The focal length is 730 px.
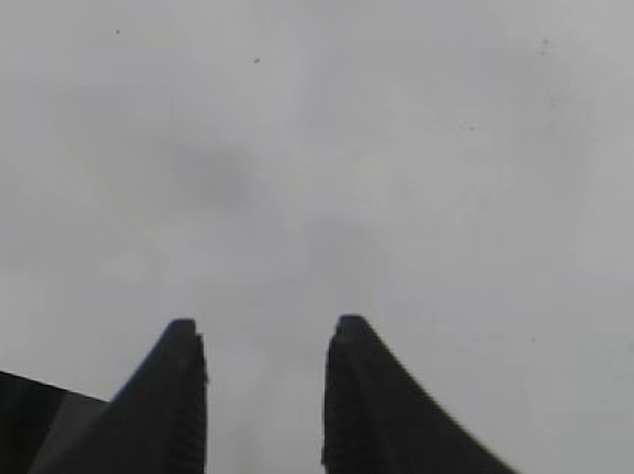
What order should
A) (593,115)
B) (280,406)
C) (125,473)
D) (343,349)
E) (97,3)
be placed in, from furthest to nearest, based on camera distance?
(280,406) > (593,115) > (97,3) > (343,349) > (125,473)

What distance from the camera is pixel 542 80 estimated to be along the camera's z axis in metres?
0.207

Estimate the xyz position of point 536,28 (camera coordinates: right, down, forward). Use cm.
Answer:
(5.9, -5.7, 20.0)

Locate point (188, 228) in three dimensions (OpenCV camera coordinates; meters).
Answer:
(-0.040, -0.003, 0.227)

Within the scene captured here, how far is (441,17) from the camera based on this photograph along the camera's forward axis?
0.197 m

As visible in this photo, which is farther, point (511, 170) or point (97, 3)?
point (511, 170)

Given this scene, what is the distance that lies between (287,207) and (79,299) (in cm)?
7.7

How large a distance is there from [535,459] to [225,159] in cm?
16.1

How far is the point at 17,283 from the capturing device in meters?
0.235

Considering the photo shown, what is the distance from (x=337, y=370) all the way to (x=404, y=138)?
0.122 m

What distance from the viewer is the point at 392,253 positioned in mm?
234

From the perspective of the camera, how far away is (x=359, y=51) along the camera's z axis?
20.1 cm

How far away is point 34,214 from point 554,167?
0.519ft

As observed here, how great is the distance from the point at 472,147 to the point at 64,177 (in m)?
0.122

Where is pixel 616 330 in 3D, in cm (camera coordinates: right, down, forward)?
(9.8, 3.0, 25.1)

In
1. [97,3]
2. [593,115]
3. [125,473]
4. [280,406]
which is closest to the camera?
[125,473]

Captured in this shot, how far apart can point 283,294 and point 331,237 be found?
1.04 inches

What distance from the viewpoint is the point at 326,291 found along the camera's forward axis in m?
0.240

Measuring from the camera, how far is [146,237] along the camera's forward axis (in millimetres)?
228

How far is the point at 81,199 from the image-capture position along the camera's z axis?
0.724 feet

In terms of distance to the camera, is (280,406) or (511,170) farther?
(280,406)

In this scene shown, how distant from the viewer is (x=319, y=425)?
0.269 m

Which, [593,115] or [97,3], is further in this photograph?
[593,115]
